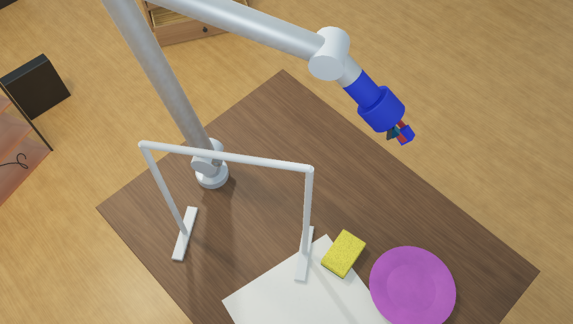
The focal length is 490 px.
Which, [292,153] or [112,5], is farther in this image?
[292,153]

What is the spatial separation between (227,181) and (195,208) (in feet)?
0.416

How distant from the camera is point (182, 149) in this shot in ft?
3.124

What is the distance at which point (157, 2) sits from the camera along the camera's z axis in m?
0.881

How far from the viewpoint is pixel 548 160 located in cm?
237.7

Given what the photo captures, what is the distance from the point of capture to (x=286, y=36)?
93.0cm

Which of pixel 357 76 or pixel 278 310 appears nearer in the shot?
pixel 357 76

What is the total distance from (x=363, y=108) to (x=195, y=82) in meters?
1.775

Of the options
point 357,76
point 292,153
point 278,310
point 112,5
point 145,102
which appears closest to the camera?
point 112,5

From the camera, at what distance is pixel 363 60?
2.717m

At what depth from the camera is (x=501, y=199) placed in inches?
89.39

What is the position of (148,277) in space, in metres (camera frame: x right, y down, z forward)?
(-0.592, 0.496, 2.095)

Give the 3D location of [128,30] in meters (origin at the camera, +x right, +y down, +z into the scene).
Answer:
(-0.307, -0.257, 0.946)

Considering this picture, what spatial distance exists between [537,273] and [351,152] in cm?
61.0

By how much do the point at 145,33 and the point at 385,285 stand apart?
0.855m

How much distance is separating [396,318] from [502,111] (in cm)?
168.2

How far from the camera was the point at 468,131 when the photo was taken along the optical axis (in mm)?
2468

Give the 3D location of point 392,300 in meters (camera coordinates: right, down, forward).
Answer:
(0.277, 0.359, 1.266)

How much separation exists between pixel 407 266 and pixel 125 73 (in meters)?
1.989

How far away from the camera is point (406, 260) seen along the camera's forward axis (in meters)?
1.316

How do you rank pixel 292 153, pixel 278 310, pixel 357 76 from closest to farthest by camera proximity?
1. pixel 357 76
2. pixel 278 310
3. pixel 292 153

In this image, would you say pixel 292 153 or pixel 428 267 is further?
pixel 292 153

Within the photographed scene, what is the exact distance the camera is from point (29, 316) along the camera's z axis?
201.3 centimetres
